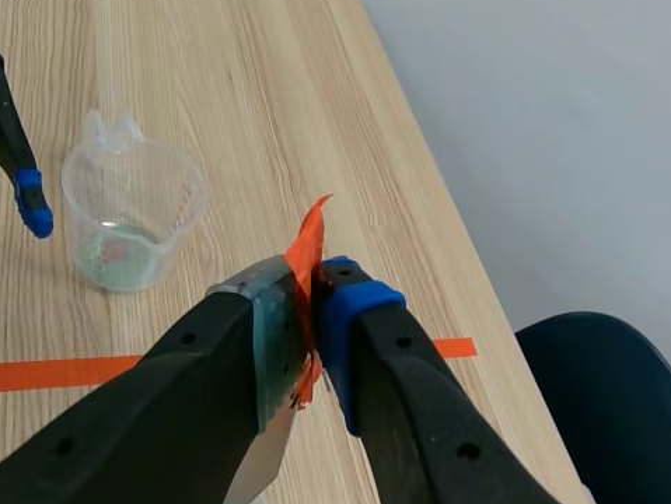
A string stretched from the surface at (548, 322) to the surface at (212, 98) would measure 44.6 cm.
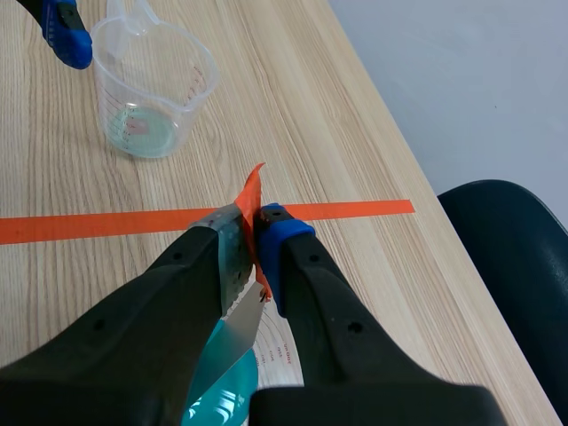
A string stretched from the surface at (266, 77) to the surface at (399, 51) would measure 55.4 cm.
